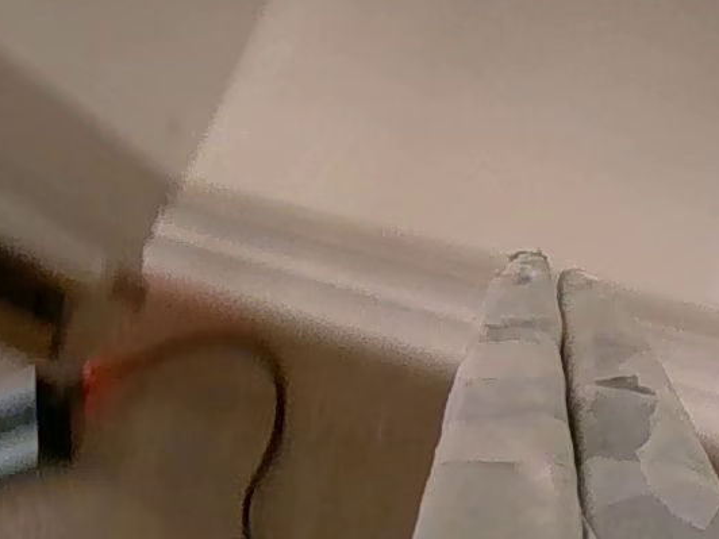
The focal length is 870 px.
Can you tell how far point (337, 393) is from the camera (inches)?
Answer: 35.3 in or so.
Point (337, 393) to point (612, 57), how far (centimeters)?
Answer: roughly 43.3 cm
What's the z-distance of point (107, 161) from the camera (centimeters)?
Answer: 88.5 cm from the camera.
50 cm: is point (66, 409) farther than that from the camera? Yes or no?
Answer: Yes
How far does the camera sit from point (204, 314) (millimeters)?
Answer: 990 mm.
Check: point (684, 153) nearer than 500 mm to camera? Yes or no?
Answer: No
